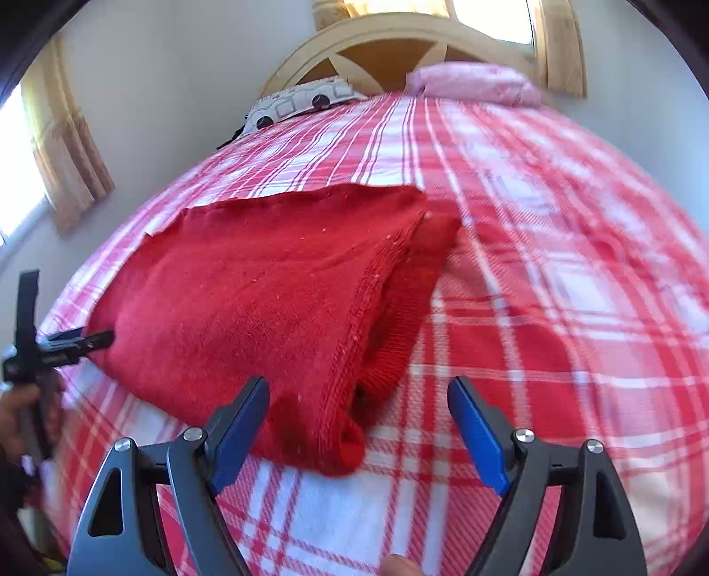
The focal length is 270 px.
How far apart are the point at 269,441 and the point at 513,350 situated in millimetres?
137

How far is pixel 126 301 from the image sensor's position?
0.225 meters

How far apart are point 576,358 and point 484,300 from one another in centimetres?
7.3

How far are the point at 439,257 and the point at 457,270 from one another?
0.017 meters

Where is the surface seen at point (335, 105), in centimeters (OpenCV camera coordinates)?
(-10.3, -92.2, 101.3)

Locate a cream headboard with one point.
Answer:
(399, 31)

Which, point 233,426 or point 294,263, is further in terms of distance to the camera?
point 294,263

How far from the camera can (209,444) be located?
64mm

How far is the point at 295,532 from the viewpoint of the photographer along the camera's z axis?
8.9 centimetres

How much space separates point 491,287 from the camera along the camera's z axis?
6.76 inches

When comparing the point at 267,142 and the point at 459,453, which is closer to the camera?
the point at 459,453

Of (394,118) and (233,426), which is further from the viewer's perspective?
(394,118)

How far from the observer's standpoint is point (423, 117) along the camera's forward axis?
58.1 cm

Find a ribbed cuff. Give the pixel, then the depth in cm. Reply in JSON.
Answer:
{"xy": [385, 354], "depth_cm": 13.2}

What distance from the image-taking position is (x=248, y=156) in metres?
0.640

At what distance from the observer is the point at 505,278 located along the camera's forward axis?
175 mm

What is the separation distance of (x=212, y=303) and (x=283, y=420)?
11.9cm

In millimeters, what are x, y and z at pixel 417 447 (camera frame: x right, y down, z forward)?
(27, 65, 110)

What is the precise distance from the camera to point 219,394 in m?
0.135
